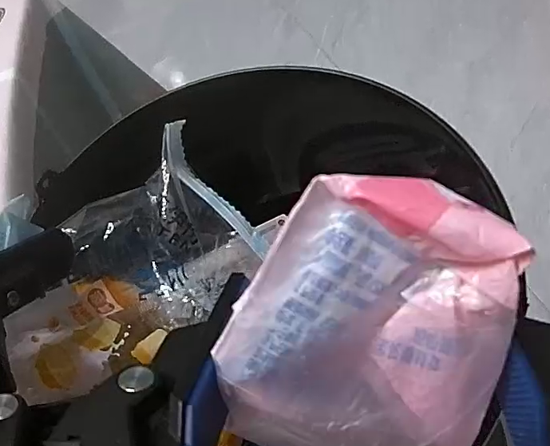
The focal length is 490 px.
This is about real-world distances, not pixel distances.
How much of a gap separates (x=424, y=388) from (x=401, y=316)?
0.015 meters

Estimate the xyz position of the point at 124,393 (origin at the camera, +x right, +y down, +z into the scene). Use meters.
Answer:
(-0.027, 0.029, 0.079)

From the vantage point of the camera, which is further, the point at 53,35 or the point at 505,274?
the point at 53,35

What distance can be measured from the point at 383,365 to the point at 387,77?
81.4 centimetres

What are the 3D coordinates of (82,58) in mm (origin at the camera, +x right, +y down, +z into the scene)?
(-243, -190, 547)

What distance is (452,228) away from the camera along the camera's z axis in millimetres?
83

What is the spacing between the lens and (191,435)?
0.074 meters

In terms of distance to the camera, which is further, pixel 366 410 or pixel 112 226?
pixel 112 226

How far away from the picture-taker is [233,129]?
26.3cm

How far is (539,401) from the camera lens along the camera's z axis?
68mm

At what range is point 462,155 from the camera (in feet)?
0.608

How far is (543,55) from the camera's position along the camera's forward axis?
2.504 ft

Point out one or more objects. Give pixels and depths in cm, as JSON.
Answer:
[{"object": "crumpled pink plastic bag", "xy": [370, 326], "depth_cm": 8.7}]

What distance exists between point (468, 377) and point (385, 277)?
2.6cm

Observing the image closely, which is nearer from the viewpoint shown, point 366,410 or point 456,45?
point 366,410

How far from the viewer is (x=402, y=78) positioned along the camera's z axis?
2.695 ft

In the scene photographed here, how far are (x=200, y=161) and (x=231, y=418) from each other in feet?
0.646

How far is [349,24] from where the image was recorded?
0.945m
